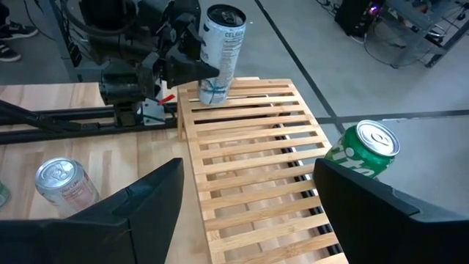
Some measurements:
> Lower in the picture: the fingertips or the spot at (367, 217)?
The spot at (367, 217) is lower in the picture.
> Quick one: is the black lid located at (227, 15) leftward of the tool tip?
yes
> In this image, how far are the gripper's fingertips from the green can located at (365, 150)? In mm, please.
Around 223 millimetres to the green can located at (365, 150).
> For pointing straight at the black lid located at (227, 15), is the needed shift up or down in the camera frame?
Up, in the camera frame.
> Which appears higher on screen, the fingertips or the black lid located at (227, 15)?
The black lid located at (227, 15) is higher in the 2D image.
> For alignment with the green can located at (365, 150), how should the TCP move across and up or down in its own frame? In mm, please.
The sideways and vertical offset from the gripper's axis to the green can located at (365, 150) is 144 millimetres right and 65 millimetres down.
